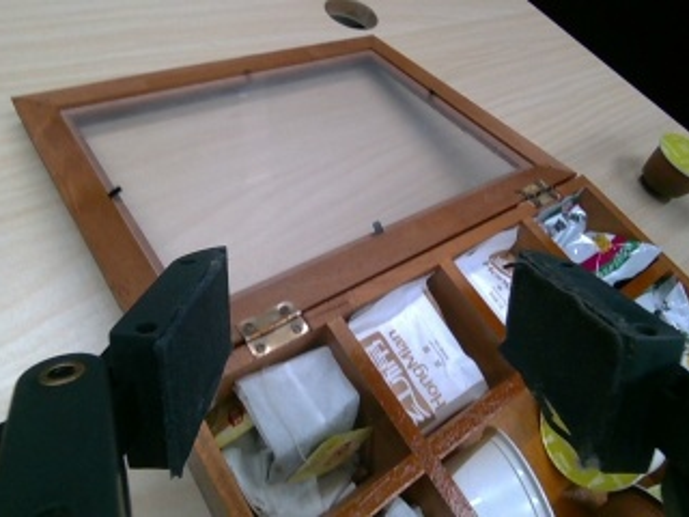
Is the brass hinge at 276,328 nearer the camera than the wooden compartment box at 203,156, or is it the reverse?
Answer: the brass hinge
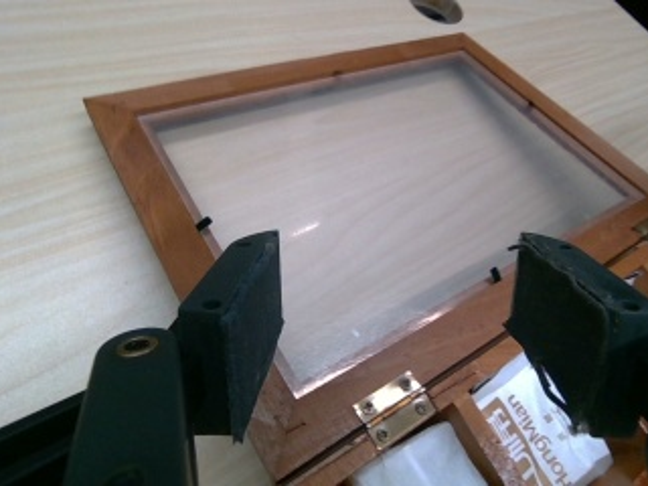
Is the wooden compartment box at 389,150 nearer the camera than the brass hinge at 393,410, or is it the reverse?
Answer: the brass hinge
